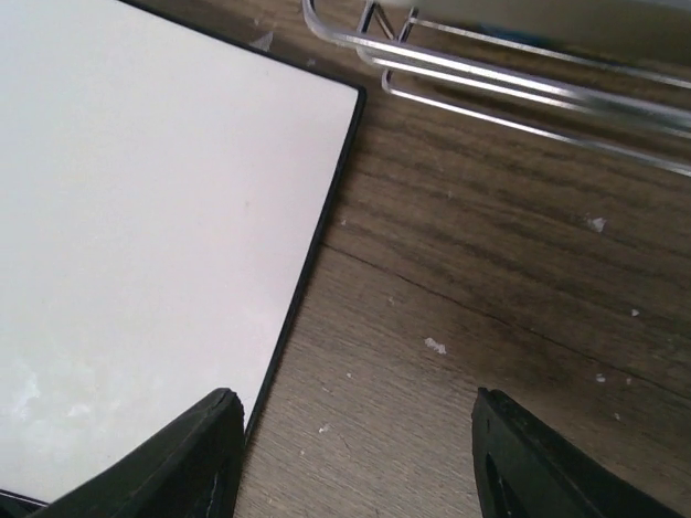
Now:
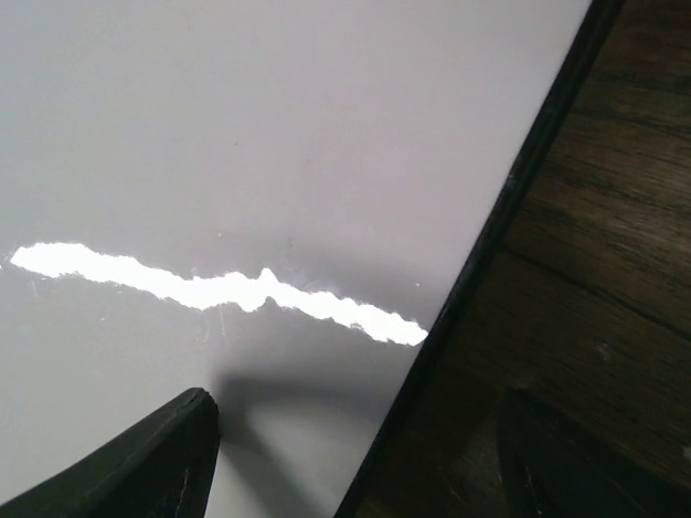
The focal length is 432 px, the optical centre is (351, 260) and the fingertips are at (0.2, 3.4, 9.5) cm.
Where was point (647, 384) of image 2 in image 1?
[410, 313]
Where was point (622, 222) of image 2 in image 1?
[396, 235]
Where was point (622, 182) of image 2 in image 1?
[395, 214]
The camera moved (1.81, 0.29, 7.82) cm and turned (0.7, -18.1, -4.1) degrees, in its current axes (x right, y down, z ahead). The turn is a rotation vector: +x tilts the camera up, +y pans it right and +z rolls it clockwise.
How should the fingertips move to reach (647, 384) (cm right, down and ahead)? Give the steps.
Same point in image 1: (410, 313)
Lens distortion: small
Without the rotation = (410, 313) rotated by (-0.7, 18.1, 4.1) degrees = (556, 334)
Parallax in x = 556 - 647 = -91 px
Pixels from centre = 556 - 351 = 205 px
Depth = (focal length * move right - pixels from centre * move ahead) / parallax = (432 * 1.81 - 205 * 7.82) / (-91) = (781.92 - 1603.1) / (-91) = -821.18 / (-91) = 9.0 cm
Right of the camera = (x - centre x) * depth / focal length = (647 - 351) * 9.0 / 432 = 6.2 cm
Down from the camera = (y - centre y) * depth / focal length = (384 - 260) * 9.0 / 432 = 2.6 cm
From the fingertips = (right, down, depth) - fingertips = (6.2, 2.6, 9.0) - (0.2, 3.4, 9.5) = (6.0, -0.8, -0.5) cm
If I closed now, would that point be between the fingertips? no
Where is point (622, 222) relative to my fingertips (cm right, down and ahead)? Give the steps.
Same point in image 1: (396, 235)
Lens distortion: small
Without the rotation = (396, 235) rotated by (-0.7, 18.1, 4.1) degrees = (545, 247)
Parallax in x = 545 - 622 = -77 px
Pixels from centre = 545 - 351 = 194 px
Depth = (focal length * move right - pixels from centre * move ahead) / parallax = (432 * 1.81 - 194 * 7.82) / (-77) = (781.92 - 1517.08) / (-77) = -735.16 / (-77) = 9.5 cm
Right of the camera = (x - centre x) * depth / focal length = (622 - 351) * 9.5 / 432 = 6.0 cm
Down from the camera = (y - centre y) * depth / focal length = (222 - 260) * 9.5 / 432 = -0.8 cm
From the fingertips = (right, down, depth) - fingertips = (6.0, -0.8, 9.5) - (0.2, 3.4, 9.5) = (5.8, -4.2, 0.0) cm
If I closed now, would that point be between the fingertips? no
